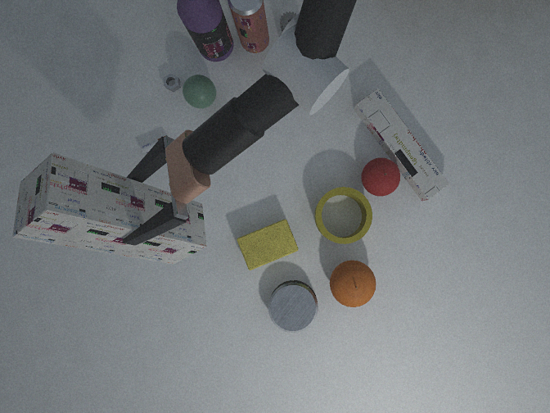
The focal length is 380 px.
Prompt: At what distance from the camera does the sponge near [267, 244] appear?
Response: 65.0 cm

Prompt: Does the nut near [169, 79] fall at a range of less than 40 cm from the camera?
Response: nope

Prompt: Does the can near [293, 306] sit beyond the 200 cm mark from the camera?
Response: nope

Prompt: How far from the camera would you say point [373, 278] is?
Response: 61.7 cm

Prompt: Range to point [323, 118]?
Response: 69.0 cm

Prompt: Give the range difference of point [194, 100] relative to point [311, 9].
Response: 35.8 cm

